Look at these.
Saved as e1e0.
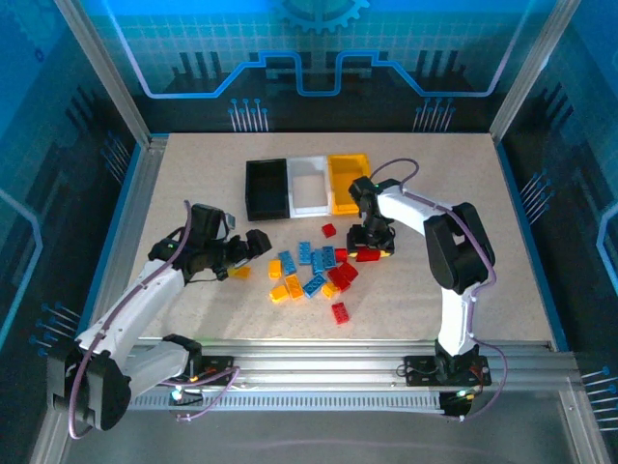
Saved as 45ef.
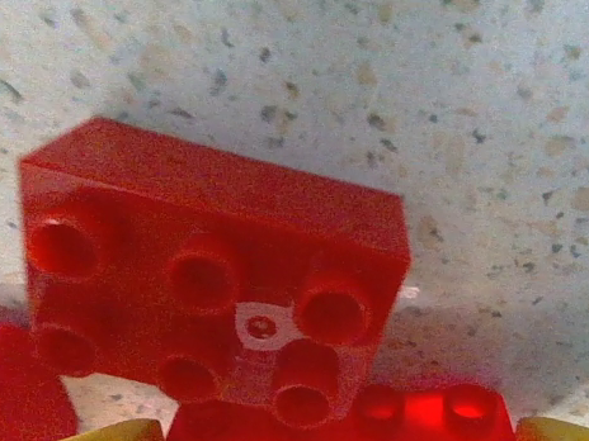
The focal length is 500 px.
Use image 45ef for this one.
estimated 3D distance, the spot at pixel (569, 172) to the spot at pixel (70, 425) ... 10.7 cm
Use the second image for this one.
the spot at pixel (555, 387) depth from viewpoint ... 8.9 cm
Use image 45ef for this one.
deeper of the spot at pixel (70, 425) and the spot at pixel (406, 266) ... the spot at pixel (70, 425)
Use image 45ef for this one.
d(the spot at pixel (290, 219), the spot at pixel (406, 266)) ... 1.6 cm
